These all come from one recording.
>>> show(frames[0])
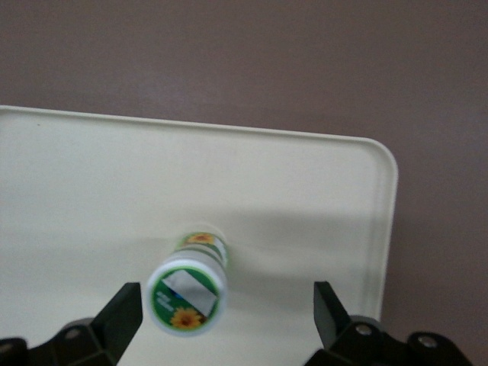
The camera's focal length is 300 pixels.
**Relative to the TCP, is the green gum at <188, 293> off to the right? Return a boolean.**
false

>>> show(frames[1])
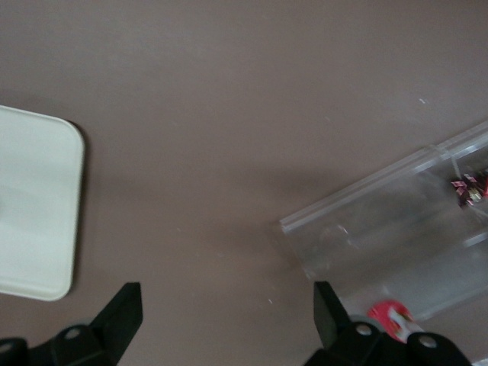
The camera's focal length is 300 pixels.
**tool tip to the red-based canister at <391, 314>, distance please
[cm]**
25.4 cm

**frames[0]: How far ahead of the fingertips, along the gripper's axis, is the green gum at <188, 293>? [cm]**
2.3 cm

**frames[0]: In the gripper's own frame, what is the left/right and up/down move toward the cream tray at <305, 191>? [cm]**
right 6.4 cm; up 2.9 cm

